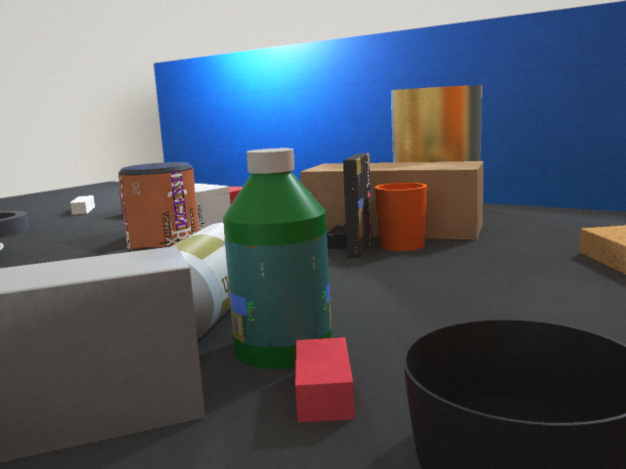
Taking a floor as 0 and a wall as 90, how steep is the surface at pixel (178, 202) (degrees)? 90 degrees
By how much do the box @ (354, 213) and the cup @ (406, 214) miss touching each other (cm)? 0.8 cm
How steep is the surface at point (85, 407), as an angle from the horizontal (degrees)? 90 degrees
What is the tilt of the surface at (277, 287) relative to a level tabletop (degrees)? 90 degrees
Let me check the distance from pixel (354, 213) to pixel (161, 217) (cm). 19.6 cm
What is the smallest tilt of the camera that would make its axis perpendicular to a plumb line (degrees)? 12 degrees
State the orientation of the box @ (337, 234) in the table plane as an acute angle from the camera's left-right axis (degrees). 74 degrees
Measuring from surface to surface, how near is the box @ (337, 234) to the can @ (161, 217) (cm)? 14.2 cm
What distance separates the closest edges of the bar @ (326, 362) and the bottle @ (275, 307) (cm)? 0.7 cm
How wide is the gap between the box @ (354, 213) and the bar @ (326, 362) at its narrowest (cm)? 26.8 cm
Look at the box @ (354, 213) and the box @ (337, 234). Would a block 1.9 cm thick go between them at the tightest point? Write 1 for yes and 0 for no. 0
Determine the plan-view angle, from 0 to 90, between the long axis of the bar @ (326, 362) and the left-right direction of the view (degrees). 89 degrees
